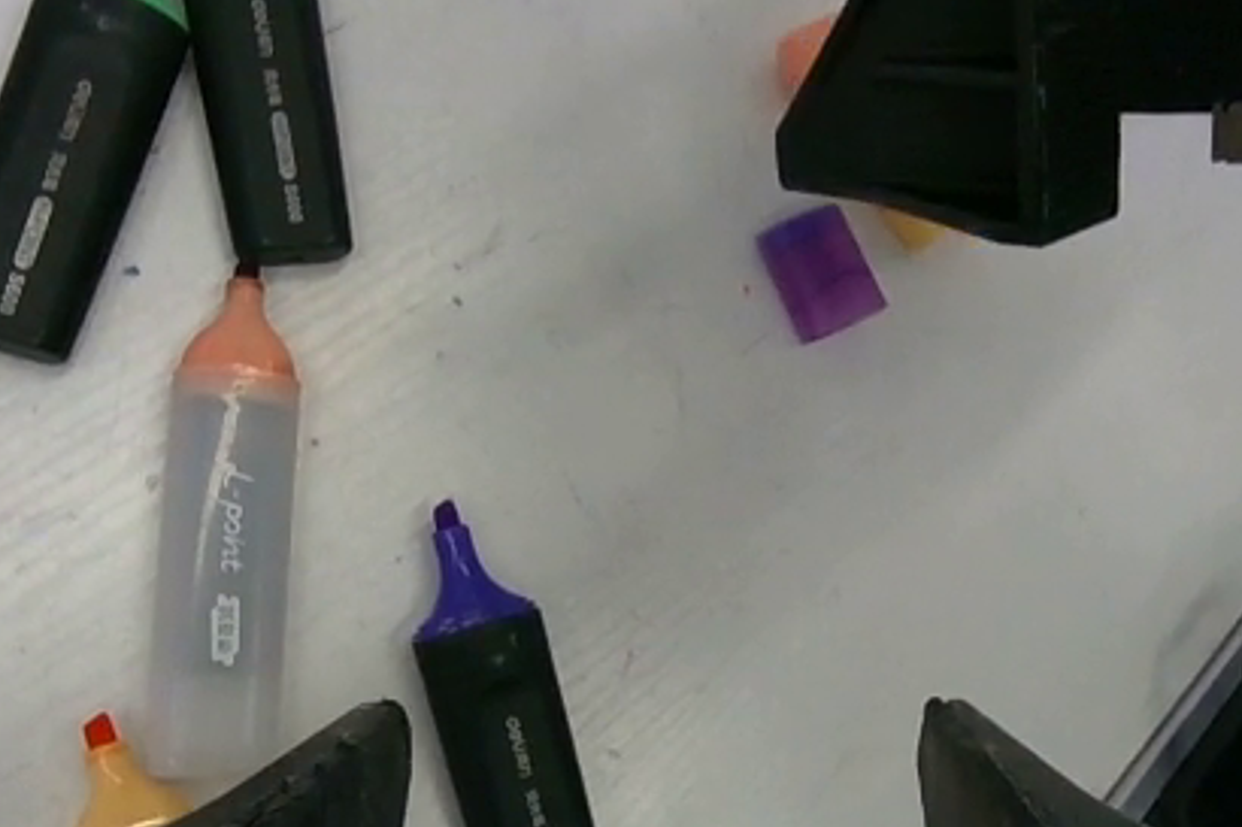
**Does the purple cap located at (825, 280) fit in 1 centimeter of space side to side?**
nope

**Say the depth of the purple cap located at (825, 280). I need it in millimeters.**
300 millimeters

